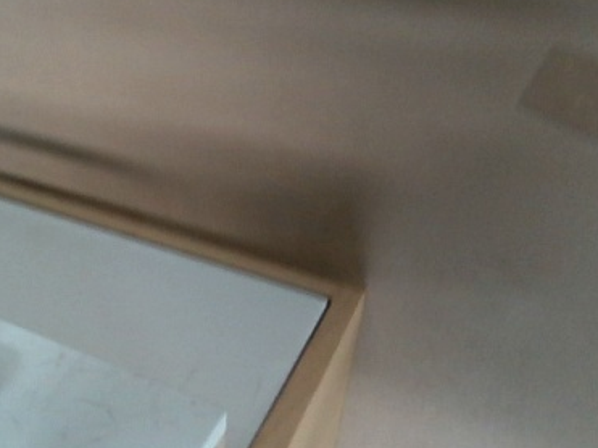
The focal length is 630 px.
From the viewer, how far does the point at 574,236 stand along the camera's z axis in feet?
0.770

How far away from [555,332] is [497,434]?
2.56 inches

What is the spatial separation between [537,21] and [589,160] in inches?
1.95

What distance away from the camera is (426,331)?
0.911 feet

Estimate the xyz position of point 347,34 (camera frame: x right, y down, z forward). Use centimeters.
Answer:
(1.6, -6.6, 22.6)

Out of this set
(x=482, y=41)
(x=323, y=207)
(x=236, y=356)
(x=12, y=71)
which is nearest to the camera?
(x=482, y=41)

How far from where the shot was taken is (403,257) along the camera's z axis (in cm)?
26.3

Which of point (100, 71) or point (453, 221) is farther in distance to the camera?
point (100, 71)

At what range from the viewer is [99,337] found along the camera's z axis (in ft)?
0.764

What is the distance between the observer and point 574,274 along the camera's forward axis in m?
0.242

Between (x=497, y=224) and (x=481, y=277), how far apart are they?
25 mm

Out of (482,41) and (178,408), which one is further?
(482,41)

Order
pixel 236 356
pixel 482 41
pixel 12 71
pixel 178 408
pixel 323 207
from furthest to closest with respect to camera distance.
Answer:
pixel 12 71 → pixel 323 207 → pixel 236 356 → pixel 482 41 → pixel 178 408

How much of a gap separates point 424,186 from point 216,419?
0.405ft

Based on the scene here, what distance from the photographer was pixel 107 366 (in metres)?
0.179

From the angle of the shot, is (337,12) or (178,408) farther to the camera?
(337,12)

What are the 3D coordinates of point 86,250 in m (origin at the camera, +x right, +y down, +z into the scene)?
(-0.098, 0.012, 0.277)

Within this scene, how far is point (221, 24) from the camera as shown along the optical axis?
240 mm

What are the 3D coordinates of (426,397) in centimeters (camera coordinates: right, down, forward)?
(5.9, 8.1, 29.6)

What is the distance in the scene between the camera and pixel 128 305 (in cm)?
25.0

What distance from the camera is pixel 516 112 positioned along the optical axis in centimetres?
22.0

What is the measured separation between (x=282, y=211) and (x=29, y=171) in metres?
0.142

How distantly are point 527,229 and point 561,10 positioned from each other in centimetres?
7.7
